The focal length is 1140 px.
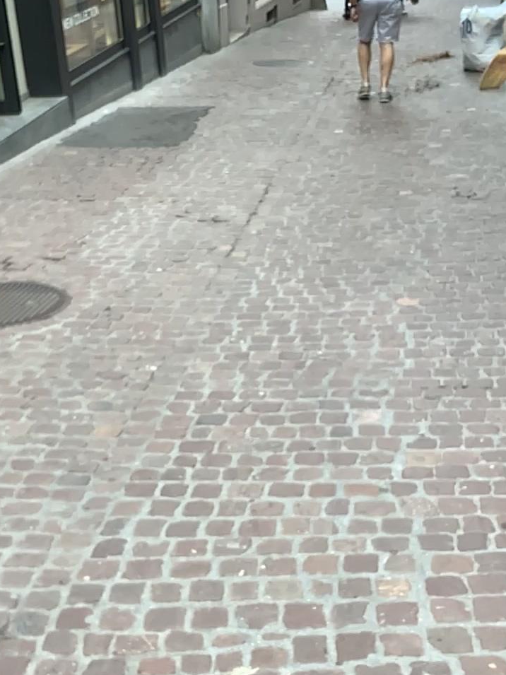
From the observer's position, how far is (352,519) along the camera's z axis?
315 cm

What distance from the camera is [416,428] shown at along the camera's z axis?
12.2 feet

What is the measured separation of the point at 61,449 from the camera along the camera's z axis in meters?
3.71

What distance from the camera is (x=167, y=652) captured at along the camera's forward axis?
262 centimetres

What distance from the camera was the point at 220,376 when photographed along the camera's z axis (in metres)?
4.29

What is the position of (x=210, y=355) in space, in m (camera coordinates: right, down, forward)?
(-0.17, 0.07, 4.51)

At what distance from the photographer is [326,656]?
2544mm

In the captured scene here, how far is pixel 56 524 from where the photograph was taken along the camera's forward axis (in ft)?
10.6

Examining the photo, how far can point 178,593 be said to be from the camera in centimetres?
285

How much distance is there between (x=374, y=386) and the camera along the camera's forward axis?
4086mm
